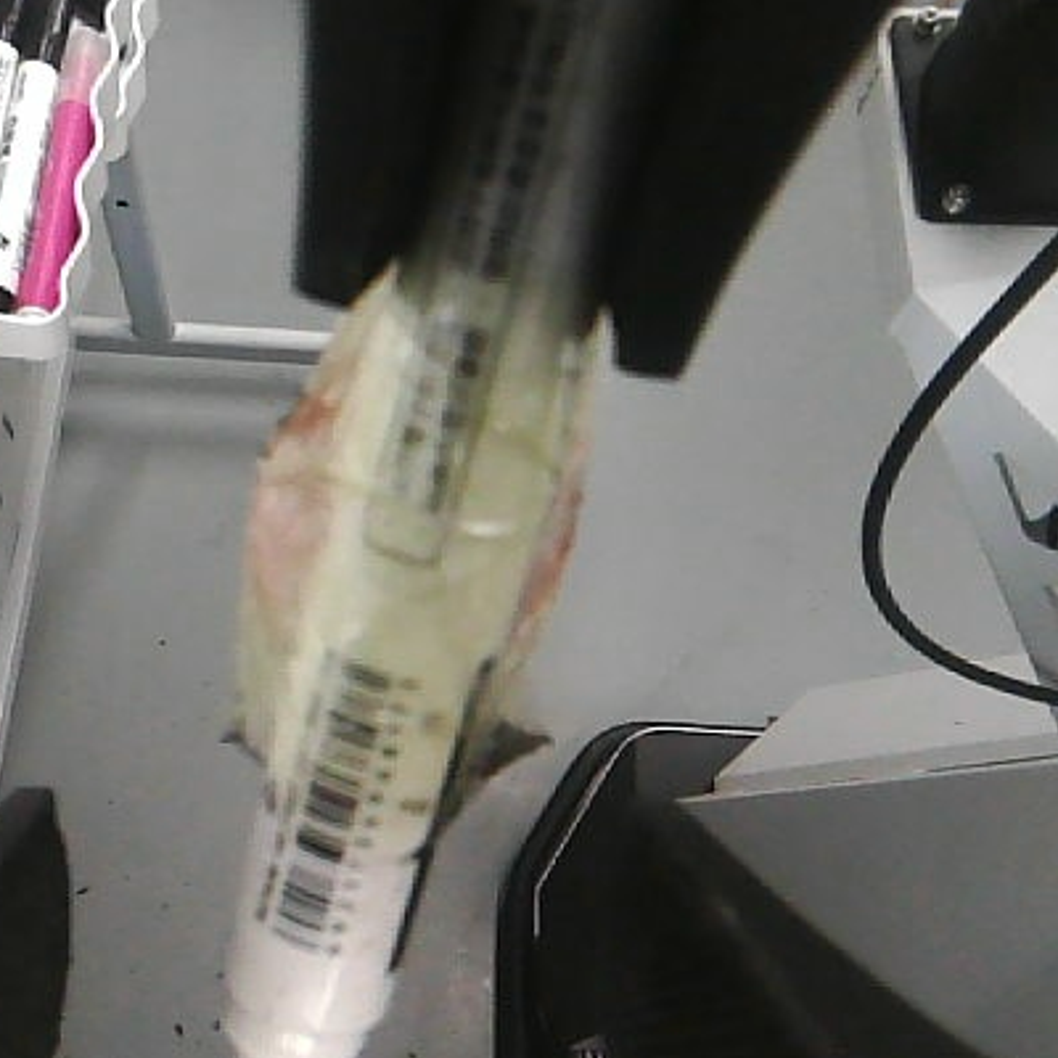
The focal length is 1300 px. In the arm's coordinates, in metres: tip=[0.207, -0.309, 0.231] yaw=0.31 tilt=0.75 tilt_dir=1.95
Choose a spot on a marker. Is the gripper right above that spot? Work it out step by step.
Marker: pixel (368, 831)
Spot straight below the gripper: (338, 886)
Gap right in the image ≈ 0.003 m
Gap up in the image ≈ 0.001 m
Image right, in the arm's axes = (cos(yaw), sin(yaw)) = (cos(0.31), sin(0.31)) = (0.952, 0.305)
Image up, in the arm's axes = (-sin(yaw), cos(yaw)) = (-0.305, 0.952)
Move = gap right × image right + gap up × image up = 0.003 × (0.952, 0.305) + 0.001 × (-0.305, 0.952) = (0.003, 0.002) m
Goal = tip + move = (0.207, -0.309) + (0.003, 0.002) = (0.210, -0.307) m
Distance to move = √(0.003² + 0.002²) = 0.004 m
Lined up (within 0.02 m)? 0.004 < 0.02, so yes
